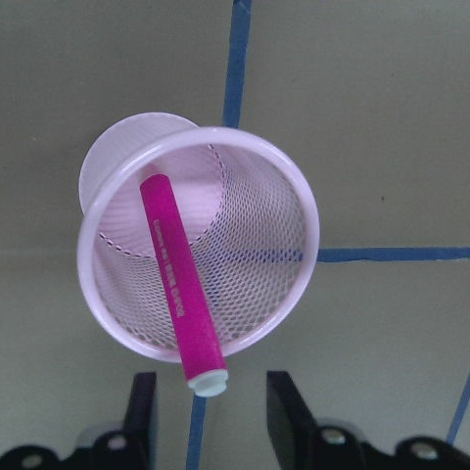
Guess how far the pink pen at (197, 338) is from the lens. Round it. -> Its depth is about 0.17 m.
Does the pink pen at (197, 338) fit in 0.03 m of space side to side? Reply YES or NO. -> YES
